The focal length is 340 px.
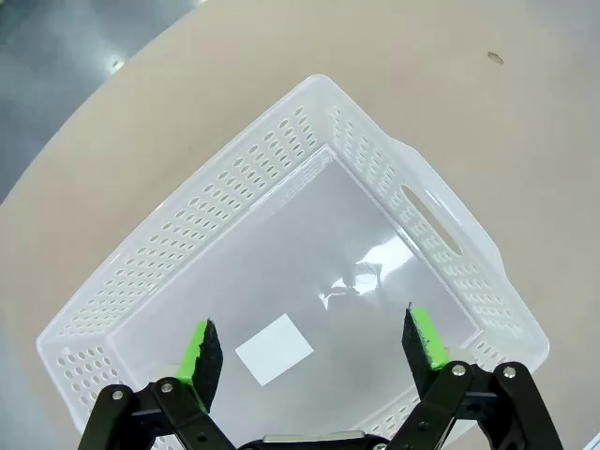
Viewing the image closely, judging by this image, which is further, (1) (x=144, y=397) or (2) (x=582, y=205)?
(2) (x=582, y=205)

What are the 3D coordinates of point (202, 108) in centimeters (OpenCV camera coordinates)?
(-8.3, -10.5, 27.2)

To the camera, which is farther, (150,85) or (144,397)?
(150,85)

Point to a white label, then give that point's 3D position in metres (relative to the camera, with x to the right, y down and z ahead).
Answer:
(274,350), at (-0.019, 0.090, 0.243)

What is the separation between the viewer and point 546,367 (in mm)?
208

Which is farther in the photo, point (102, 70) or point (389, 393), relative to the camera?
point (102, 70)

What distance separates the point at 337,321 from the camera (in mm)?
239

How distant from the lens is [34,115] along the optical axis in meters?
1.416

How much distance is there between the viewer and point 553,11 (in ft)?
0.769

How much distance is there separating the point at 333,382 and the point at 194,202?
0.529 feet

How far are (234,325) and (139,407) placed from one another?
166 millimetres

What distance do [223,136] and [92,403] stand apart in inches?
9.52

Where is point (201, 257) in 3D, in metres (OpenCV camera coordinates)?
(-0.077, 0.021, 0.258)

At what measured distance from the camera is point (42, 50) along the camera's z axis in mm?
1492

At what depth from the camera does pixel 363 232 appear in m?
0.243

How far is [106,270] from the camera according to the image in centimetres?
19.2

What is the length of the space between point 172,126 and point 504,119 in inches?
11.18

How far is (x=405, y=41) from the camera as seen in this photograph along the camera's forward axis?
0.831 ft
